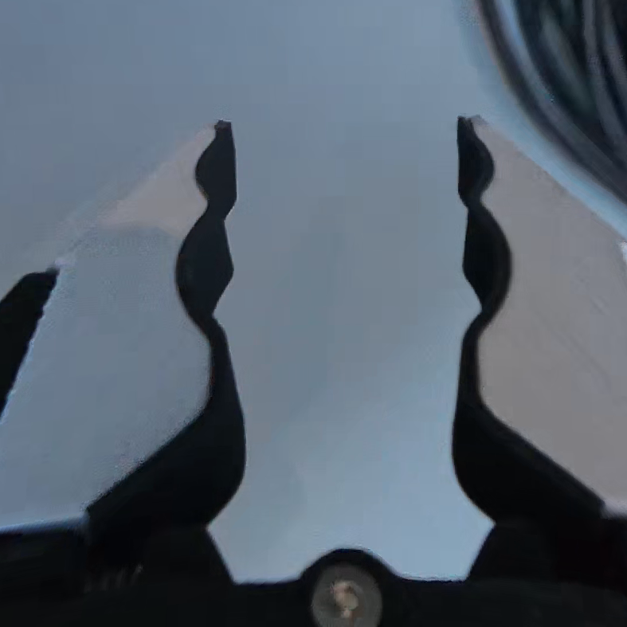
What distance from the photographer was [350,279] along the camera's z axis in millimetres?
245

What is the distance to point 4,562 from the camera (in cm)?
6.5

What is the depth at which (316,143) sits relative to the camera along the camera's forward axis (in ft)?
0.75

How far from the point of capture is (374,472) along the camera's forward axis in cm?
27.3

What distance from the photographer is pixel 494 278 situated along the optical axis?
0.10 m
